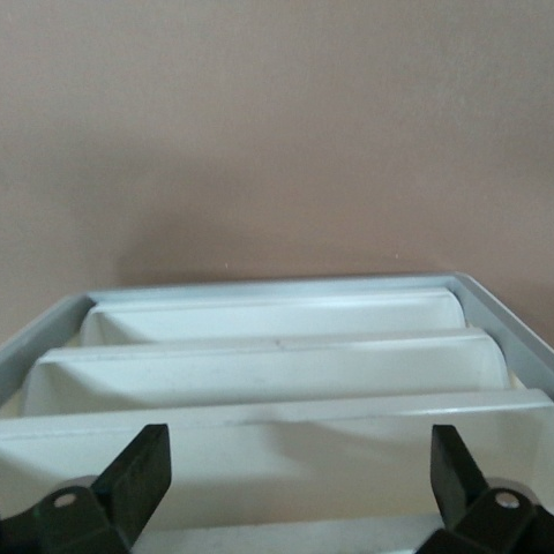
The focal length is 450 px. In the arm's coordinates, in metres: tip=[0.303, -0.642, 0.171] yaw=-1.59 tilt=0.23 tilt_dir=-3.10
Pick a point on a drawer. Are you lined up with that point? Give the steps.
Drawer: at (269, 444)
Spot straight below the gripper: (302, 451)
Offset right in the image ~ -0.016 m
Offset up in the image ~ -0.014 m
Image right, in the arm's axes = (cos(yaw), sin(yaw)) = (cos(-1.59), sin(-1.59)) = (-0.019, -1.000)
Image up, in the arm's axes = (-sin(yaw), cos(yaw)) = (1.000, -0.019)
Move = offset right * image right + offset up * image up = -0.016 * (-0.019, -1.000) + (-0.014) * (1.000, -0.019) = (-0.014, 0.016) m
Goal = tip + move = (0.303, -0.642) + (-0.014, 0.016) = (0.289, -0.626) m
Length of the move = sqrt((-0.014)**2 + 0.016**2) = 0.021 m
Lined up (within 0.02 m)? 0.021 >= 0.02, so no
